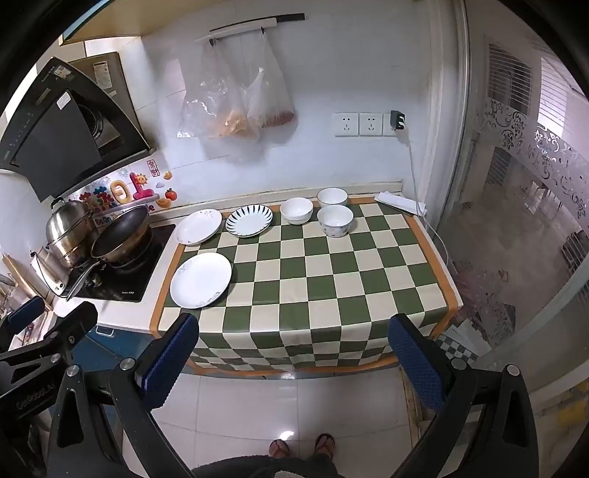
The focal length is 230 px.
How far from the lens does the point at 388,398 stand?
0.99 m

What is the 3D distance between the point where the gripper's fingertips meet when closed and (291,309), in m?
0.48

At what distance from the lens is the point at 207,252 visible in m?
0.79

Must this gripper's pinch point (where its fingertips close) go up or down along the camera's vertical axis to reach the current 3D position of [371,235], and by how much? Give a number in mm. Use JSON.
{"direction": "up", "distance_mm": 83}

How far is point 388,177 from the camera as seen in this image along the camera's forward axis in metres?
0.87

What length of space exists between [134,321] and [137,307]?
56 millimetres

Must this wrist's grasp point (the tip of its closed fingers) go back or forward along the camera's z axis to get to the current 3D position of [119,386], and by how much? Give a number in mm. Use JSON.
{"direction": "back", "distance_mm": 79}

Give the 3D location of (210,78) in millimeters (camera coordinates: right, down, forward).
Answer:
(-237, -489, 488)

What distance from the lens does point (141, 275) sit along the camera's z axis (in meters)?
0.75

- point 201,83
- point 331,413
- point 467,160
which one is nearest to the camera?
point 201,83

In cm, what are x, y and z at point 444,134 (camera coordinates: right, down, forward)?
(50.7, -38.7, 57.3)

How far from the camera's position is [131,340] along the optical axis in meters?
0.73

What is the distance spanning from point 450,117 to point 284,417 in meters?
1.53

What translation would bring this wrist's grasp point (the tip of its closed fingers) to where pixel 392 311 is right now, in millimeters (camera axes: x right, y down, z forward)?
(260, 126, 415)

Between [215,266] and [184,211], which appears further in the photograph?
[184,211]

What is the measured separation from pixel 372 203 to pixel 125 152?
100.6cm

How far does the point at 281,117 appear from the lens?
2.182 ft

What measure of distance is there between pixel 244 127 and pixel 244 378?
1.28 m

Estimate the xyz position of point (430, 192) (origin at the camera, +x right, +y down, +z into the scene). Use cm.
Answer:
(51.9, -21.7, 73.8)

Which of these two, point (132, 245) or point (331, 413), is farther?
point (331, 413)

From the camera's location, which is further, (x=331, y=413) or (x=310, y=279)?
(x=331, y=413)

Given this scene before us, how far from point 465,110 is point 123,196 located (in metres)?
1.48

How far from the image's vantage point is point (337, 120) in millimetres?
709

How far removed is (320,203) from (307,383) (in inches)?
38.40

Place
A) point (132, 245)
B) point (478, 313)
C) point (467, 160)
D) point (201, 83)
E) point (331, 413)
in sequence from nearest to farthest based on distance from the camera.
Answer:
point (201, 83) < point (467, 160) < point (132, 245) < point (478, 313) < point (331, 413)

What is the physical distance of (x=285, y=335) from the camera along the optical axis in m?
0.55

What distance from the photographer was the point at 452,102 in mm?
482
